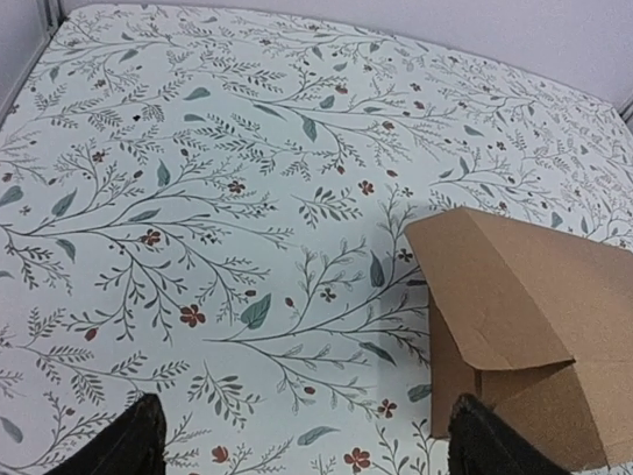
(1) Pixel <225, 383> is how far from the camera?
Solution: 10.5 inches
(2) Need to know if pixel <285, 13> is further from the camera than pixel <368, 349>. True or false?
Solution: true
(3) What's the distance from my viewpoint to pixel <76, 43>?
Solution: 15.9 inches
(4) From where this photo was taken, how far away is pixel <168, 324>?
Solution: 10.9 inches
